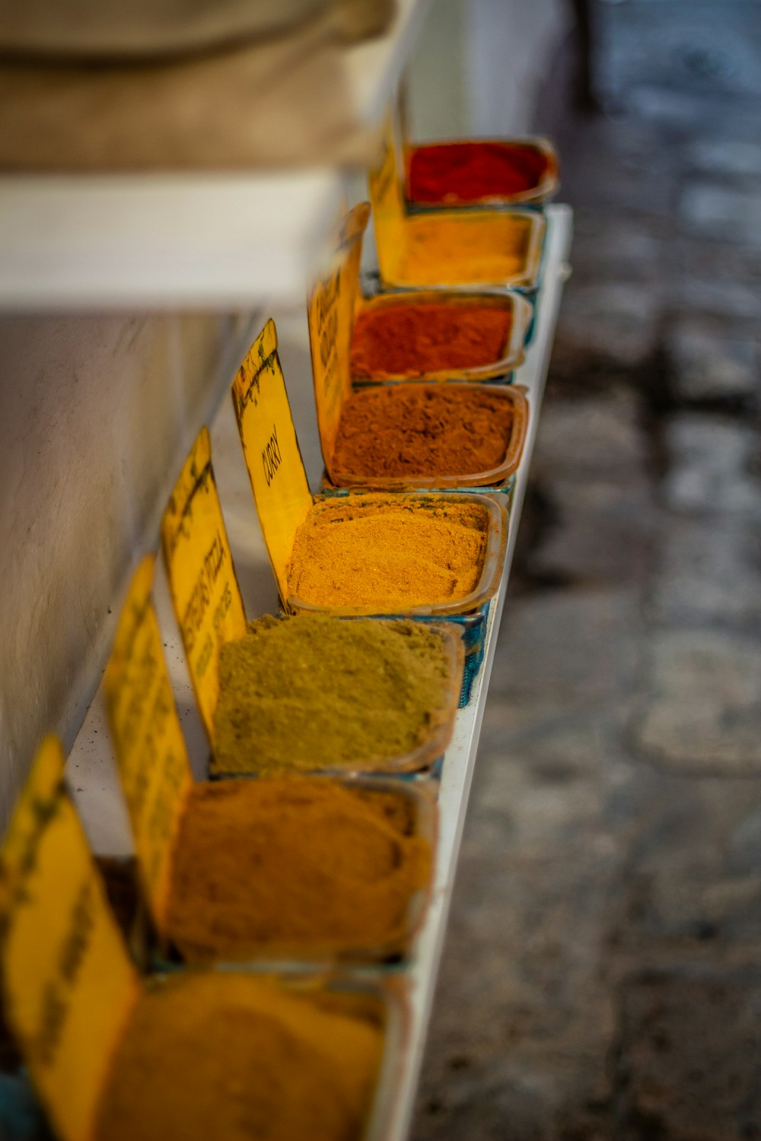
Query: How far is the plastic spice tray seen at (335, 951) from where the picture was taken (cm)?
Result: 79.4 cm
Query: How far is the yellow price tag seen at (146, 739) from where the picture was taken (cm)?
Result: 79.7 cm
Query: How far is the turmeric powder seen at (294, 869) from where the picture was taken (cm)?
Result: 82.7 cm
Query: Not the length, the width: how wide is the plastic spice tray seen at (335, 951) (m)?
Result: 0.136 m
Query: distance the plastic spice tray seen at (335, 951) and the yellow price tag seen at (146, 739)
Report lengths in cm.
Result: 12.2 cm
